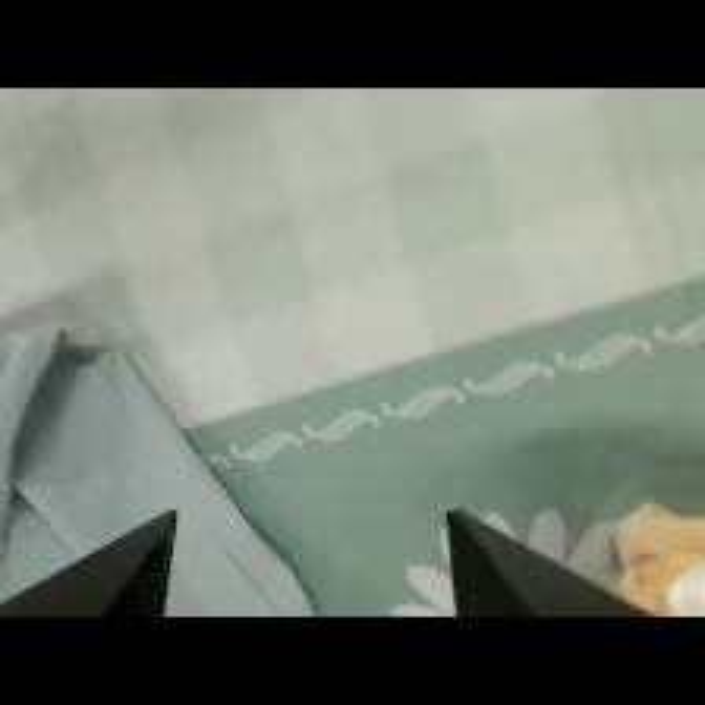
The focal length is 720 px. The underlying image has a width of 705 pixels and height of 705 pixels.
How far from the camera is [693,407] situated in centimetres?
28.0

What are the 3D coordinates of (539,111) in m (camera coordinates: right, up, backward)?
(0.091, 0.109, -0.281)

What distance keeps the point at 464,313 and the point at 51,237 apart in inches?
7.71

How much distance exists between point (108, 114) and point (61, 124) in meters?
0.024

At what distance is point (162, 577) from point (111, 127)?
230mm

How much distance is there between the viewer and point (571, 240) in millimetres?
284

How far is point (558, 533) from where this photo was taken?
30.0cm

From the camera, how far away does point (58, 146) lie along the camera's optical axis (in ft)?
1.105

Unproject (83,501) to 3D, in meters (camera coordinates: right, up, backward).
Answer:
(-0.110, -0.055, -0.358)

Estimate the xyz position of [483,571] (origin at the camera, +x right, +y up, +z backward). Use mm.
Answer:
(41, -42, -168)

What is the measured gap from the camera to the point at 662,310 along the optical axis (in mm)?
279

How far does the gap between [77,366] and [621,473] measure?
24.9 cm

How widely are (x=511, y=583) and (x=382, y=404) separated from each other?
163mm

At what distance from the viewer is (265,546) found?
0.335 meters

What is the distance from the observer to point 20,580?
0.377 metres

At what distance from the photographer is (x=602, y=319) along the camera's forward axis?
0.285 meters

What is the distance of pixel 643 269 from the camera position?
0.278 meters

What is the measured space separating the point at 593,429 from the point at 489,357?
0.164 feet
